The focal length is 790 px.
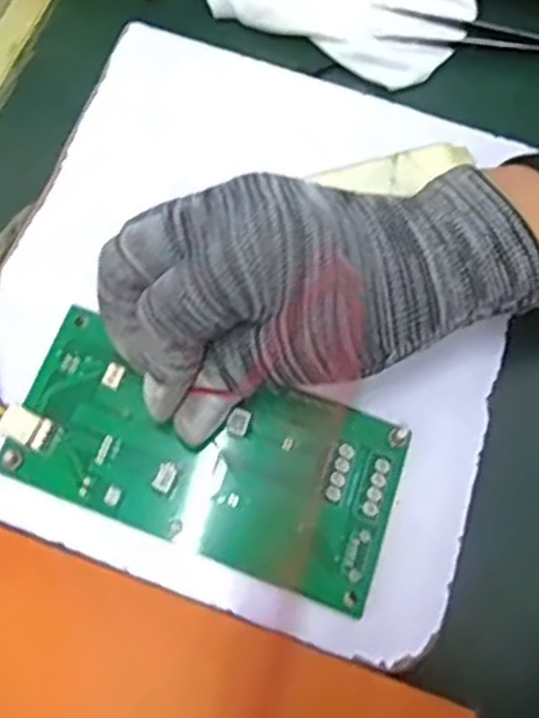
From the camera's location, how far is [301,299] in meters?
0.24

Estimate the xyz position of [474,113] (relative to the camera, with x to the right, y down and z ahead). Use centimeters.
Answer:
(10.0, -11.8, 37.3)

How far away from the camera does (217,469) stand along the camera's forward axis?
291mm

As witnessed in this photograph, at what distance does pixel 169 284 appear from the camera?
24.4 centimetres

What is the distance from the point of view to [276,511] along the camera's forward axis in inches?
11.39

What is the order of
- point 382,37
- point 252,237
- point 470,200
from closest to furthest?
point 252,237 < point 470,200 < point 382,37

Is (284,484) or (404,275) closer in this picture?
(404,275)

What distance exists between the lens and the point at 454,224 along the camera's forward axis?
0.26 metres

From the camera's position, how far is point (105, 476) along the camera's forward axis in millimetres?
288

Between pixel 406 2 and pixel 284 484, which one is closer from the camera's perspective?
pixel 284 484

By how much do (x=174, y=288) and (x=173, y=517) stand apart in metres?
0.09

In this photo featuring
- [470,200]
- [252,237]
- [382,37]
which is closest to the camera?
[252,237]

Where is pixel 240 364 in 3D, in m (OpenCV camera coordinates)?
(-0.010, 0.001, 0.271)

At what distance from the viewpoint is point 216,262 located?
23.9cm

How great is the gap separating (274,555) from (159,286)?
0.10m

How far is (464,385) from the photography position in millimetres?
310

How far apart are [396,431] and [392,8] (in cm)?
19.9

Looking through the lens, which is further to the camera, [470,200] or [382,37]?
[382,37]

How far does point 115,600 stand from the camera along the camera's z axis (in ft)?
1.02

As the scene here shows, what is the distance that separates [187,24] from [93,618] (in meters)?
0.25

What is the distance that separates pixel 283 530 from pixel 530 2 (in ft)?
0.87

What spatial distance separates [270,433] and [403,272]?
8.1cm

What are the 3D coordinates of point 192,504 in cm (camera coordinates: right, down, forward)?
(-2.7, 4.9, 28.8)
